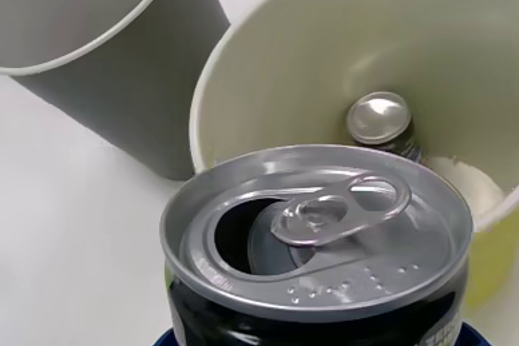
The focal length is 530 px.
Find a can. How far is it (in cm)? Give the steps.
Pixel: (387, 122)
Opposite edges: (349, 111), (413, 130)
Apparent size = √((413 − 349)² + (130 − 111)²) = 67 px
True size ≈ 5.2 cm
Depth = focal length × true size / apparent size = 530 × 5.2 / 67 = 41.1 cm
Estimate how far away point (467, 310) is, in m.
0.415
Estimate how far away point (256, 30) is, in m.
0.340
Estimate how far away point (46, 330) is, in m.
0.520
